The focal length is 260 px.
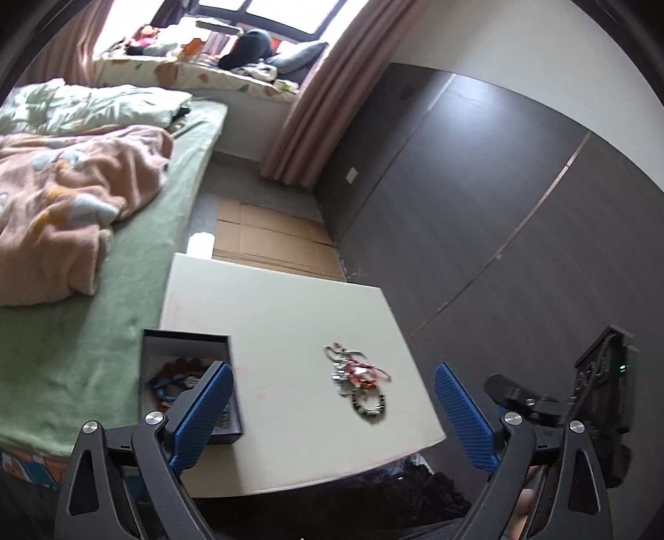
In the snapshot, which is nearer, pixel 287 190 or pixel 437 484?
pixel 437 484

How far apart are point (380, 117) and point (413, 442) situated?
5.111 ft

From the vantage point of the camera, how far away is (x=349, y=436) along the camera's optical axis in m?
0.30

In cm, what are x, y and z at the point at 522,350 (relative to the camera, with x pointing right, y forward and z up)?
(52.0, 54.7, -20.9)

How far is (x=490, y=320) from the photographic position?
65.7 centimetres

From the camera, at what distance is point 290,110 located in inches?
57.08

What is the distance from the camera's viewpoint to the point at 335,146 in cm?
171.9

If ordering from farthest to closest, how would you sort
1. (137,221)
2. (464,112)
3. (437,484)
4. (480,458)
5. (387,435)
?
1. (464,112)
2. (437,484)
3. (137,221)
4. (387,435)
5. (480,458)

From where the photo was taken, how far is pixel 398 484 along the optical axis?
542 mm

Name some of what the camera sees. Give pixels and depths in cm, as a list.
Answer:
- pale table (288,317): 41.3 cm
- bed (131,291): 29.0 cm

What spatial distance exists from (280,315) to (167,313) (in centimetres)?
17.8

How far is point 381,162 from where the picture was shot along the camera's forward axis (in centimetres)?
126.9

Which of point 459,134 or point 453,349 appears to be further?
point 459,134

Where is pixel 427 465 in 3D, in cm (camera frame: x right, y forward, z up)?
(33.5, 66.9, -66.9)

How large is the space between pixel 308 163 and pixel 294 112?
1.358ft

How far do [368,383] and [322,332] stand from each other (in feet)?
0.37

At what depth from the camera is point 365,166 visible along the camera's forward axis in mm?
1395

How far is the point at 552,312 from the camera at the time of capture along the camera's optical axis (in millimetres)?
494
